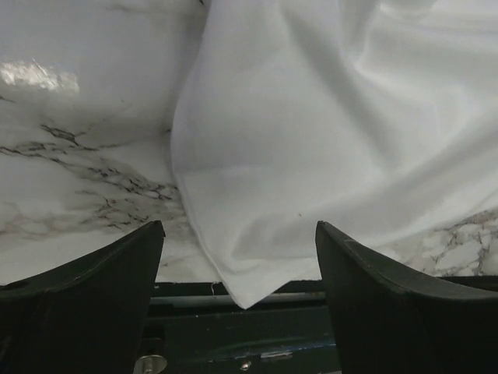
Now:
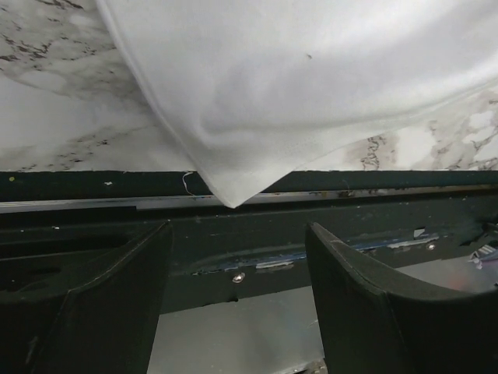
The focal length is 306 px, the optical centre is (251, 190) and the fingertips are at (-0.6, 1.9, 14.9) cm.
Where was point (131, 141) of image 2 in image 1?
[183, 264]
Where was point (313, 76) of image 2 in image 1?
[302, 225]
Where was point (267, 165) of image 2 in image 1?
[272, 278]
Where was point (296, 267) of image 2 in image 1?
[295, 357]
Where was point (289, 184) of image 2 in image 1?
[288, 289]
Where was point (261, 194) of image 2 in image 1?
[266, 297]
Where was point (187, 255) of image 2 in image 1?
[205, 345]
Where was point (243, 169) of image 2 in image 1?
[255, 281]
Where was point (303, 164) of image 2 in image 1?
[298, 277]
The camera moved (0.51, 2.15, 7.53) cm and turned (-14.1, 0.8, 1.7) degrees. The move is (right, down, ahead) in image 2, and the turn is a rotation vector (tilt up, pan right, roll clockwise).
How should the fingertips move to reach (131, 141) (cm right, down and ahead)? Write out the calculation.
Same point in image 1: (183, 264)
Lens distortion: small
Corrected for the turn = (183, 264) rotated by (14.1, -0.8, -1.7) degrees = (182, 189)
Disparity in x = 182 − 131 = 51 px
Pixels from centre = 182 − 251 = -69 px
Depth = (focal length × move right − pixels from centre × move ahead) ÷ disparity = (306 × 0.51 − (-69) × 7.53) ÷ 51 = (156.06 − (-519.57)) ÷ 51 = 675.63 ÷ 51 = 13.2 cm
Right of the camera = (x − centre x) × depth ÷ focal length = (131 − 251) × 13.2 ÷ 306 = -5.2 cm
Down from the camera = (y − centre y) × depth ÷ focal length = (141 − 190) × 13.2 ÷ 306 = -2.1 cm
From the fingertips = (right, down, depth) − fingertips = (-5.2, -2.1, 13.2) − (-0.6, 1.9, 14.9) = (-4.6, -4.0, -1.7) cm
Between the fingers? no
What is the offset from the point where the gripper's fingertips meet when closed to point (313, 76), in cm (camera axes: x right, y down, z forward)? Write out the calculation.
Same point in image 1: (302, 225)
Lens distortion: small
Corrected for the turn = (302, 225) rotated by (14.1, -0.8, -1.7) degrees = (298, 148)
Disparity in y = 148 − 76 = 72 px
Pixels from centre = 148 − 190 = -42 px
Depth = (focal length × move down − pixels from centre × move ahead) ÷ disparity = (306 × 2.15 − (-42) × 7.53) ÷ 72 = (657.9 − (-316.26)) ÷ 72 = 974.16 ÷ 72 = 13.5 cm
Right of the camera = (x − centre x) × depth ÷ focal length = (313 − 251) × 13.5 ÷ 306 = 2.7 cm
Down from the camera = (y − centre y) × depth ÷ focal length = (76 − 190) × 13.5 ÷ 306 = -5.0 cm
From the fingertips = (right, down, depth) − fingertips = (2.7, -5.0, 13.5) − (-0.6, 1.9, 14.9) = (3.3, -6.9, -1.4) cm
Between the fingers? no
